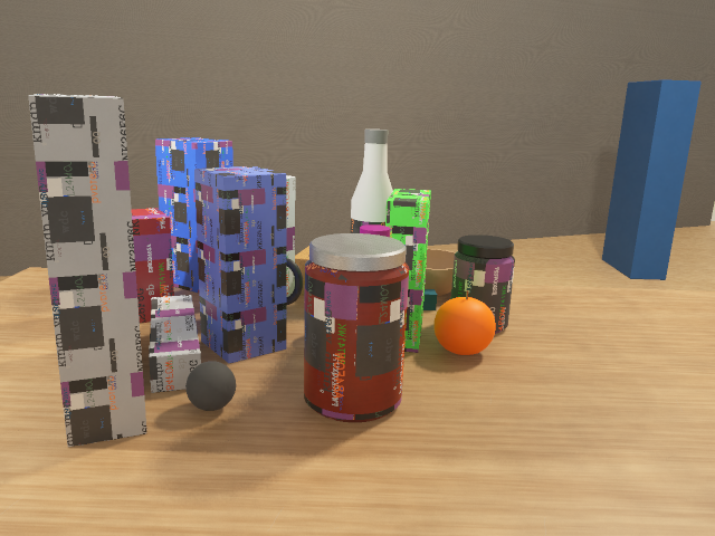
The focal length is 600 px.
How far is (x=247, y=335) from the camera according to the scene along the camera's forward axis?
2.033ft

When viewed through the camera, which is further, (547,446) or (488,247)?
(488,247)

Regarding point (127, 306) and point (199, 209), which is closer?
point (127, 306)

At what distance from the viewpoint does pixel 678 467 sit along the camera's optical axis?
46.1 centimetres

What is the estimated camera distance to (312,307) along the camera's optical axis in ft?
1.625

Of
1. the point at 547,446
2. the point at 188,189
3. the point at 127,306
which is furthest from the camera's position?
the point at 188,189

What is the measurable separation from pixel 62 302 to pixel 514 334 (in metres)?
0.500

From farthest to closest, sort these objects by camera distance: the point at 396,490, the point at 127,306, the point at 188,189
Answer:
the point at 188,189
the point at 127,306
the point at 396,490

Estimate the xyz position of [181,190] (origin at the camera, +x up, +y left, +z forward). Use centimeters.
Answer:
(10.5, 23.8, 80.5)

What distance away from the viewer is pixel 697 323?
0.779m

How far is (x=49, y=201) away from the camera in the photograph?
41.1 centimetres

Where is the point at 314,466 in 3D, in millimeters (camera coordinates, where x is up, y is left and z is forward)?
(-149, 32, 447)

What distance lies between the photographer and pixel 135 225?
2.242 ft

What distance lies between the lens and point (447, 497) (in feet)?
1.368

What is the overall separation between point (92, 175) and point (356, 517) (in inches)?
11.66

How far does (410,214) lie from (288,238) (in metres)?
0.230

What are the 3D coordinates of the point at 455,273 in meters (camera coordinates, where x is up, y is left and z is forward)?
(-0.006, -0.118, 0.717)

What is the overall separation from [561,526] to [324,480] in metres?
0.164

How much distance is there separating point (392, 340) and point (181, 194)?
0.439 m

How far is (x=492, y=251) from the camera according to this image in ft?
2.245

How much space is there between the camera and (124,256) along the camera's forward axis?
439 millimetres

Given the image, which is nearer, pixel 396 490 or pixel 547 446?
pixel 396 490

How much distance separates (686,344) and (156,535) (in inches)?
24.41
